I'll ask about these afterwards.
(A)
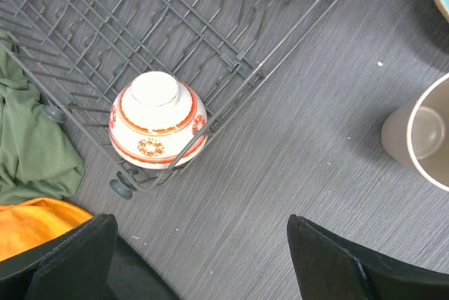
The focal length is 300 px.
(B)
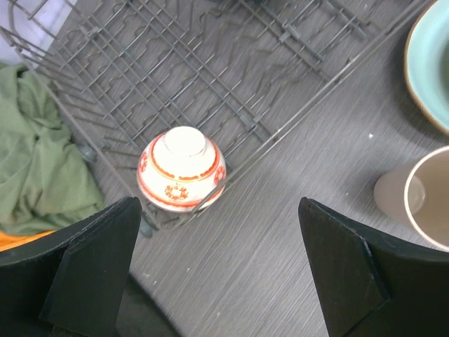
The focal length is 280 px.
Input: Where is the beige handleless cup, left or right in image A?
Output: Right
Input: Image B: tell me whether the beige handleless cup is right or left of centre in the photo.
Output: Right
